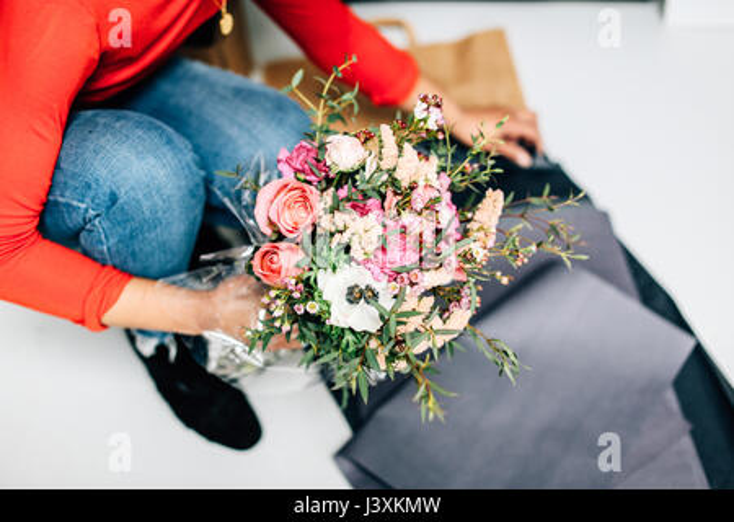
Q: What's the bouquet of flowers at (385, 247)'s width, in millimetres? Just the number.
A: 290
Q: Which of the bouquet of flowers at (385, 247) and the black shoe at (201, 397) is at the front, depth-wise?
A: bouquet of flowers
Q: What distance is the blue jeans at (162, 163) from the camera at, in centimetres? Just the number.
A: 88.5
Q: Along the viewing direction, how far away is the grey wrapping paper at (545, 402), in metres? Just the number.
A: 0.939
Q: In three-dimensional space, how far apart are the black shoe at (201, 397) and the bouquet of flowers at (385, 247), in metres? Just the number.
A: 0.429
